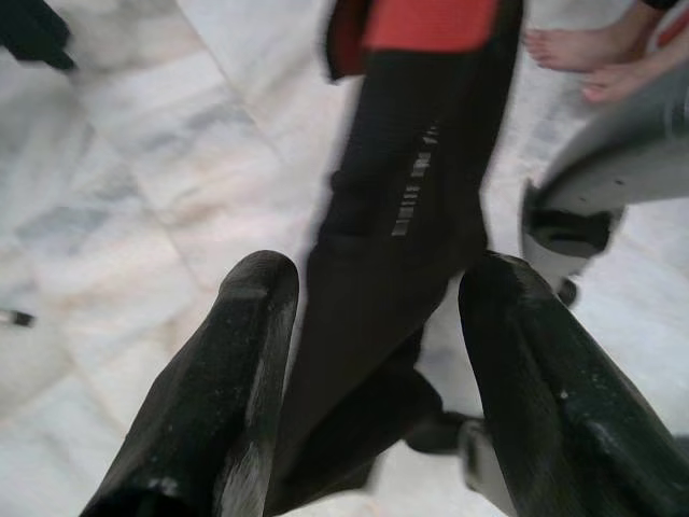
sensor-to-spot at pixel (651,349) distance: 74.0 cm
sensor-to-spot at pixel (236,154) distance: 90.4 cm
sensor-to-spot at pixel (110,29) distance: 101.8 cm
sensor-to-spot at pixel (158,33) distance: 100.6 cm
